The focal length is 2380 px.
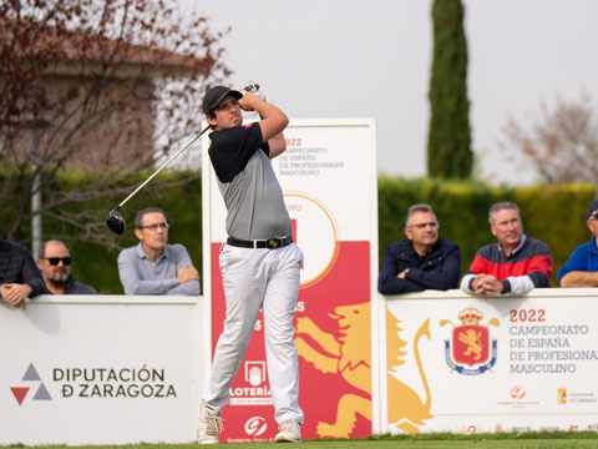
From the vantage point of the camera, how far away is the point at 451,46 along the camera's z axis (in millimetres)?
63976

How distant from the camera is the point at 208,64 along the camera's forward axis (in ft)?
93.2

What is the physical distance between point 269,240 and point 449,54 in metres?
49.8

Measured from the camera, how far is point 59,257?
19780 mm

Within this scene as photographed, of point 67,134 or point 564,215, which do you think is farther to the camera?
point 564,215

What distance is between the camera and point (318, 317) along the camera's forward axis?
18.0 meters

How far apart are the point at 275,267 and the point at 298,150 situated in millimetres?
3852

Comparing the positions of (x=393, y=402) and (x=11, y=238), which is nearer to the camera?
(x=393, y=402)

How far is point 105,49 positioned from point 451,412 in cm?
1156

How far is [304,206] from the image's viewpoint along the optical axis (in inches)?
714

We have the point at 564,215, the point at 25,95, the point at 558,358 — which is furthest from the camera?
the point at 564,215

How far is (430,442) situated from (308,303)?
2.83m

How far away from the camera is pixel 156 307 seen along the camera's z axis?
18007mm

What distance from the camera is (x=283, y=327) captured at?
14375 millimetres

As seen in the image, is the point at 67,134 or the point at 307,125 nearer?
the point at 307,125

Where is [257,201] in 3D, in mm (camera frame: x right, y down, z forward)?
(-252, -139, 14358)

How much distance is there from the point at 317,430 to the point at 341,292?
1061 millimetres

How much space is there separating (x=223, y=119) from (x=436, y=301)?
3.99 meters

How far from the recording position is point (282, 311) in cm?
1441

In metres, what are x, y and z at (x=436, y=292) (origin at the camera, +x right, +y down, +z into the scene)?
(1.04, 0.51, 17.98)

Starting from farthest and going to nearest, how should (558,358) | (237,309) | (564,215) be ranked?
(564,215)
(558,358)
(237,309)

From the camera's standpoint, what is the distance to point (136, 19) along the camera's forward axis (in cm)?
2830

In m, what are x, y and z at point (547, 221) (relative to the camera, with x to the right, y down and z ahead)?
(5.08, -0.06, 48.70)
